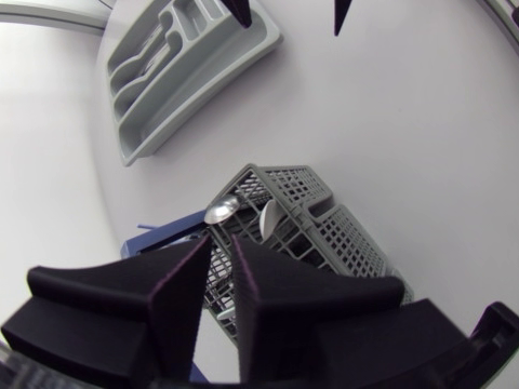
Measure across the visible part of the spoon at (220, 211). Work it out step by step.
Actual size: about 2.9 cm
Edge pixels: (205, 222), (237, 199)
Size in pixels = sqrt((237 - 205)^2 + (222 - 199)^2) = 39 px
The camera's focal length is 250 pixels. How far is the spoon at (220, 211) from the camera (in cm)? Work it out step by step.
Distance from the camera = focal length * actual size / size in pixels = 250 * 2.9 / 39 = 18.6 cm
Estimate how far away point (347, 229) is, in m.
0.207
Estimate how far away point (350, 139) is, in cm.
24.4
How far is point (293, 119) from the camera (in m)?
0.286
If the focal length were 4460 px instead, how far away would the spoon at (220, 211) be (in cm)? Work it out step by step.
Distance from the camera = focal length * actual size / size in pixels = 4460 * 2.9 / 39 = 331.6 cm
